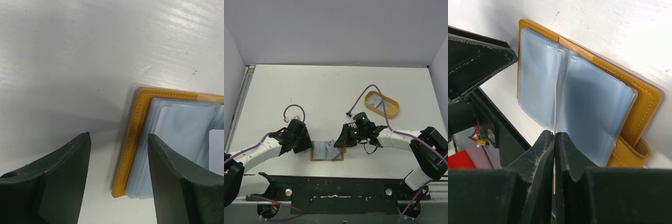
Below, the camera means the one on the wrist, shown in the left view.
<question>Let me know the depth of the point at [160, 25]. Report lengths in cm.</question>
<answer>It's 13.3cm away.</answer>
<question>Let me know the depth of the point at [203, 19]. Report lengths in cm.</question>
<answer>It's 14.0cm away.</answer>
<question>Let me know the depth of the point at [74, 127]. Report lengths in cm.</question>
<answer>It's 14.7cm away.</answer>
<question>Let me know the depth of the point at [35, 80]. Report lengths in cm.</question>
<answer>It's 12.5cm away.</answer>
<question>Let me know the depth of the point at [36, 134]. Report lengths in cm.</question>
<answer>It's 14.0cm away.</answer>
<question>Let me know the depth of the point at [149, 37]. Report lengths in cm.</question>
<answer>It's 13.4cm away.</answer>
